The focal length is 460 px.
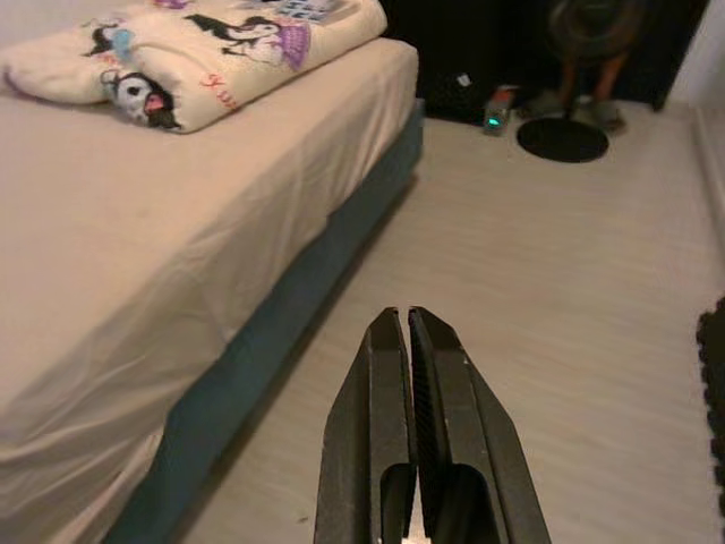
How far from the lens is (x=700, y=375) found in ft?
3.229

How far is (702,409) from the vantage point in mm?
928

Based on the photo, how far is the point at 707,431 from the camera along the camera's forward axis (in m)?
0.897

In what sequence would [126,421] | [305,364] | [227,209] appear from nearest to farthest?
[126,421]
[227,209]
[305,364]

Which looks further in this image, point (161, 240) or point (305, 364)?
point (305, 364)

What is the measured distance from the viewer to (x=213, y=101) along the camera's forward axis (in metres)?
0.894

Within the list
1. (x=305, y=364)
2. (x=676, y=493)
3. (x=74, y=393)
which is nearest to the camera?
(x=74, y=393)

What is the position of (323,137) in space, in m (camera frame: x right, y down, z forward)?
(-0.074, -0.249, 0.876)

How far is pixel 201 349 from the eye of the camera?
2.257ft

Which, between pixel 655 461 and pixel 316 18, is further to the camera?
pixel 316 18

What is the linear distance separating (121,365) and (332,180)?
0.516 meters

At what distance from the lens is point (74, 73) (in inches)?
40.92

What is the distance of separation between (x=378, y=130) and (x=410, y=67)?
257mm

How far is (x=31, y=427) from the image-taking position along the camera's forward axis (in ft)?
1.596

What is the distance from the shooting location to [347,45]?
112.7 centimetres

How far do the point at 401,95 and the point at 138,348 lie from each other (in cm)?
85.7

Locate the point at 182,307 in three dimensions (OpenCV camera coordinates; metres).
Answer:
(-0.250, 0.054, 0.642)

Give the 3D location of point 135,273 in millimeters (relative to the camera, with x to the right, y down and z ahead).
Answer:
(-296, 6, 601)

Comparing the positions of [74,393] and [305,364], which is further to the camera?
[305,364]

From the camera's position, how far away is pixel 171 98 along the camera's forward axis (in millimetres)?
888

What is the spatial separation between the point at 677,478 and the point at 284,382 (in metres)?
0.777

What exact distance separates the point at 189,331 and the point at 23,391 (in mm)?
212

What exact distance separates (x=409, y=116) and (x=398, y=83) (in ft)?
0.620
